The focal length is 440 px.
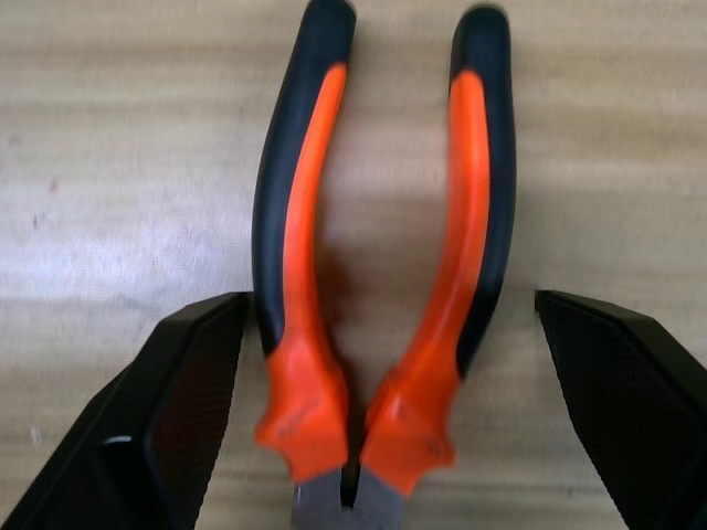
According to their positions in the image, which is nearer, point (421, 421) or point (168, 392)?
point (168, 392)

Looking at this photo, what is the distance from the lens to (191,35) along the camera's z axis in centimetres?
10.5

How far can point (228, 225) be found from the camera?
106 millimetres

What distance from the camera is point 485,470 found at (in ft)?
0.345

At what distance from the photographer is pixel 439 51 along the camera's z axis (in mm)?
105

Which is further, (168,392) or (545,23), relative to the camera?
(545,23)

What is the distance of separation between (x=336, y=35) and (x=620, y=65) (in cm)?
7.3

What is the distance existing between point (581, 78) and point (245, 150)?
8.6 cm

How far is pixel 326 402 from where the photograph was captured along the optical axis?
0.088 metres

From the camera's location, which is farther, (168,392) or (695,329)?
(695,329)

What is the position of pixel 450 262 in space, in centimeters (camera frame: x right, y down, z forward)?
(2.2, -0.1, 9.3)

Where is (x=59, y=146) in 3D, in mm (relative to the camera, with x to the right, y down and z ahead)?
(-71, -30, 105)

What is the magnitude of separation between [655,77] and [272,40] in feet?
0.317

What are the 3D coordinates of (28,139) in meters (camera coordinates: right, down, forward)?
(-0.079, -0.032, 0.105)

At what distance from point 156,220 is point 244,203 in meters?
0.022

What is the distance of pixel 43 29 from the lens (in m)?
0.105

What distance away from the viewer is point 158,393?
6.1 cm

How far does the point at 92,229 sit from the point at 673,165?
14.6 cm

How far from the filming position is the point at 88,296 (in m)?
0.105

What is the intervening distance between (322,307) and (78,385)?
0.207 feet

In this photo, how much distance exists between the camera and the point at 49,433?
105 millimetres
